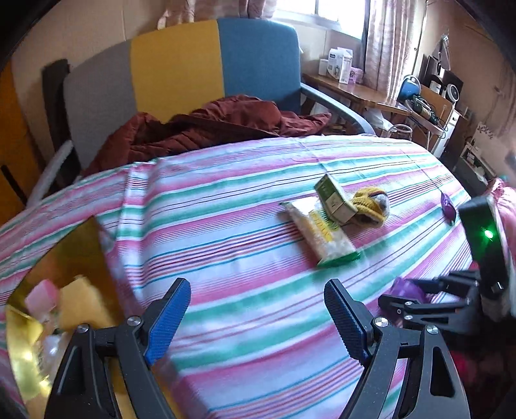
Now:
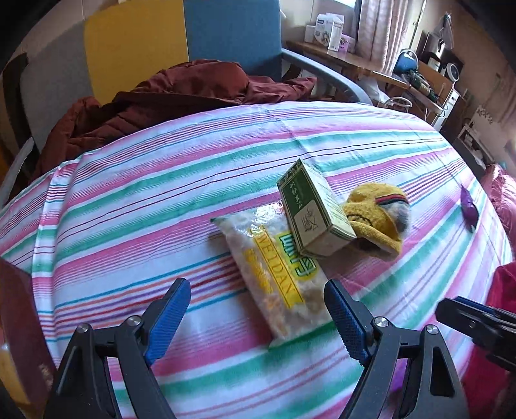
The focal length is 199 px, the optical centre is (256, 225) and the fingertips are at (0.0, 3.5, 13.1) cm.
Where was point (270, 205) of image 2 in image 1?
[312, 197]
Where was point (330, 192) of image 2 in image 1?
[343, 192]
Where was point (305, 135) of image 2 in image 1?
[326, 161]
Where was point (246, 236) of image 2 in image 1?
[301, 211]
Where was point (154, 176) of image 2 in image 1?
[234, 178]
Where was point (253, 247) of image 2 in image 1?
[305, 215]
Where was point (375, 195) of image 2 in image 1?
[368, 192]
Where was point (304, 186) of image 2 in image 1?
[330, 186]
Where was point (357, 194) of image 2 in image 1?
[358, 193]
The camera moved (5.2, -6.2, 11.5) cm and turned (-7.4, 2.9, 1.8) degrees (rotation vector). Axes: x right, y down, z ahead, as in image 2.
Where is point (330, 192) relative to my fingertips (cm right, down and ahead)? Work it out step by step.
In image 1: (343, 192)
Lens distortion: too large to triangulate
Depth ≈ 13.6 cm
Right of the camera ≈ 5.3 cm
Down from the camera ≈ -2.4 cm
Offset = (right, down, depth) - fingertips = (5.3, -2.4, 13.6) - (0.0, 3.5, 13.1) = (5.3, -5.9, 0.5) cm
Would the fingertips close on that exact spot? no
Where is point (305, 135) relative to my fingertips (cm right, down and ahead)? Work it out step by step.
In image 1: (326, 161)
Lens distortion: too large to triangulate
Depth ≈ 23.1 cm
Right of the camera ≈ 6.3 cm
Down from the camera ≈ -11.5 cm
Offset = (right, down, depth) - fingertips = (6.3, -11.5, 23.1) - (0.0, 3.5, 13.1) = (6.3, -15.0, 10.0) cm
Would the fingertips close on that exact spot? no
